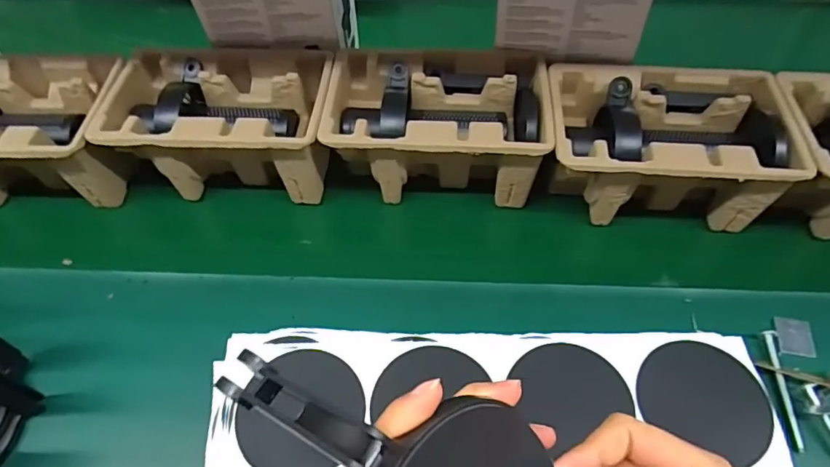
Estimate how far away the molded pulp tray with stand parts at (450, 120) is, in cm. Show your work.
Edge pixels: (316, 134), (555, 137)
Actual size ≈ 25.9 cm
Apparent size = √((555 - 316)² + (137 - 134)²) = 239 px
Focal length ≈ 520 px
Depth = focal length · actual size / apparent size = 520 · 25.9 / 239 = 56.4 cm
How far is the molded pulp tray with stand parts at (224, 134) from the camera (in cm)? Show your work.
Edge pixels: (87, 140), (327, 148)
Actual size ≈ 26.4 cm
Apparent size = √((327 - 87)² + (148 - 140)²) = 240 px
Depth = focal length · actual size / apparent size = 520 · 26.4 / 240 = 57.2 cm
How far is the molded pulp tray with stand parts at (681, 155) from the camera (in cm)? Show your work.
Edge pixels: (555, 145), (812, 155)
Actual size ≈ 26.7 cm
Apparent size = √((812 - 555)² + (155 - 145)²) = 257 px
Depth = focal length · actual size / apparent size = 520 · 26.7 / 257 = 54.0 cm
